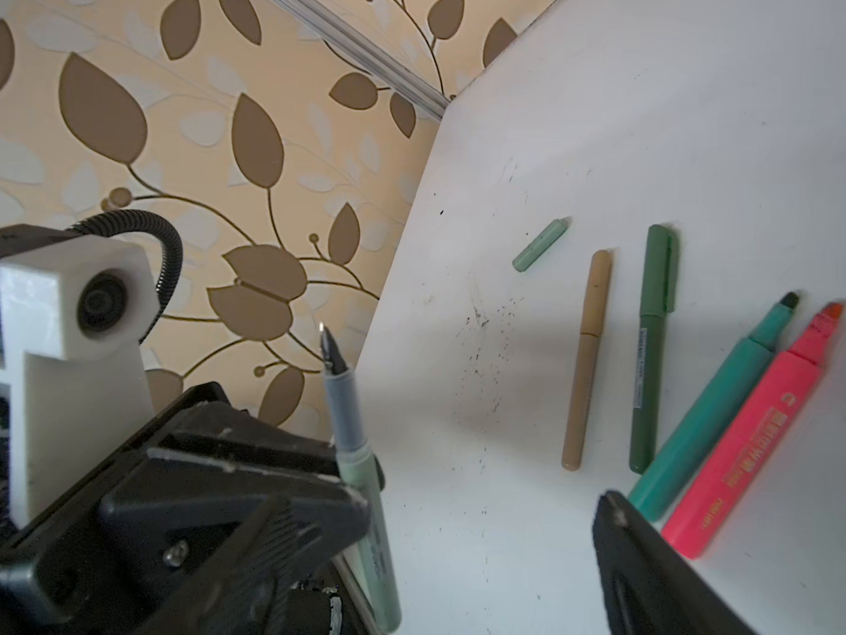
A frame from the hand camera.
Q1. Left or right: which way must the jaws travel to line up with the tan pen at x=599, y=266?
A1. right

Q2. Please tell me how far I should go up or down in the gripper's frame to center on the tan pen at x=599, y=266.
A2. down 2.5 centimetres

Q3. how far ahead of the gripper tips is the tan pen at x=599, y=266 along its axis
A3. 19.5 centimetres

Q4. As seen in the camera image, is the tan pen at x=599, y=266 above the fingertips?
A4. yes

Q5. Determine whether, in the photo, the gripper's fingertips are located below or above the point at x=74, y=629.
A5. above

